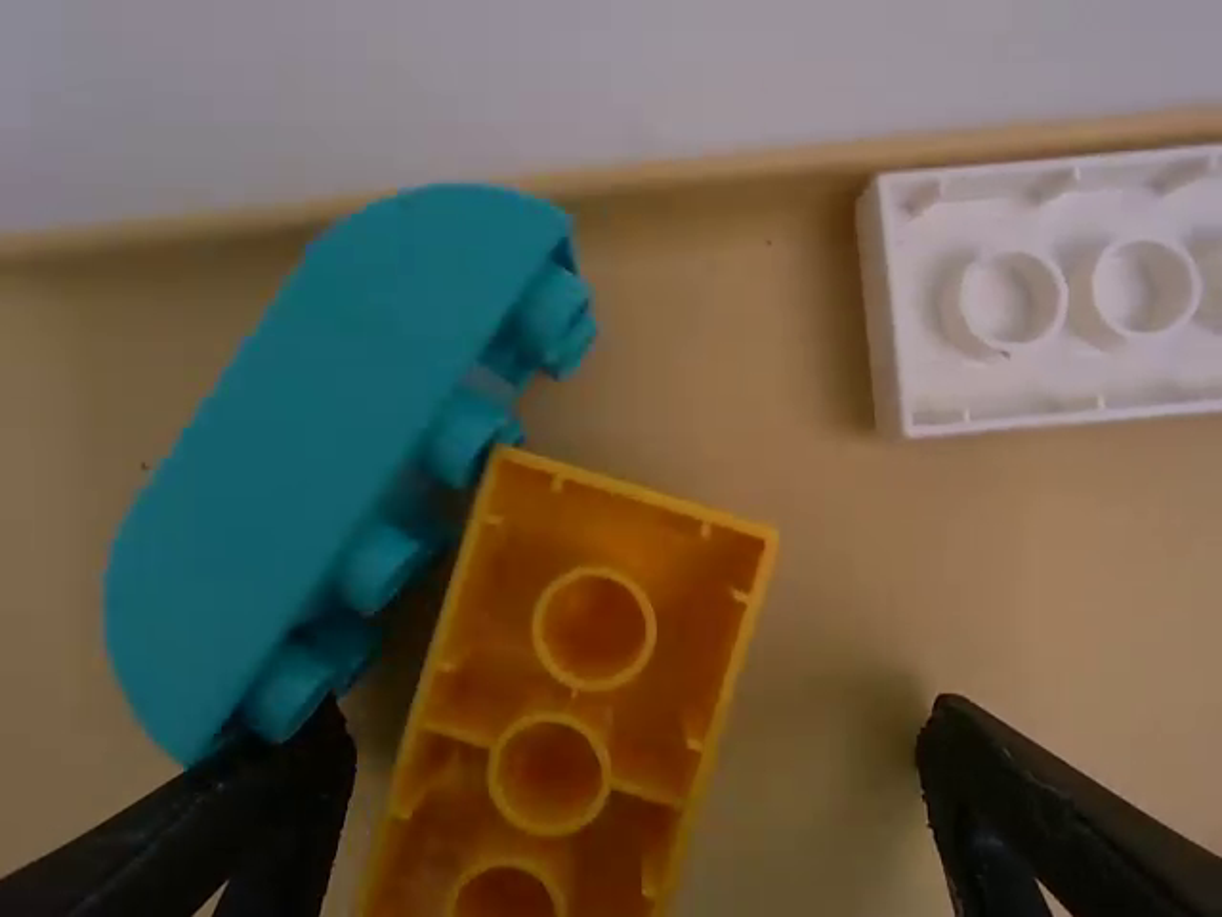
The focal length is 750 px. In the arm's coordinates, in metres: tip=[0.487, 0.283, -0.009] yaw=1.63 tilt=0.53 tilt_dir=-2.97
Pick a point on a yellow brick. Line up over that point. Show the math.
Yellow brick: pixel (650, 554)
Spot straight below the gripper: (631, 736)
Offset right in the image ≈ 0.003 m
Offset up in the image ≈ 0.024 m
Image right, in the arm's axes = (cos(yaw), sin(yaw)) = (cos(1.63), sin(1.63)) = (-0.059, 0.998)
Image up, in the arm's axes = (-sin(yaw), cos(yaw)) = (-0.998, -0.059)
Move = offset right × image right + offset up × image up = 0.003 × (-0.059, 0.998) + 0.024 × (-0.998, -0.059) = (-0.024, 0.002) m
New position = tip + move = (0.487, 0.283) + (-0.024, 0.002) = (0.463, 0.285) m
Length of the move = √((-0.024)² + 0.002²) = 0.024 m
Already lined up (within 0.02 m)? 0.024 ≥ 0.02, so no
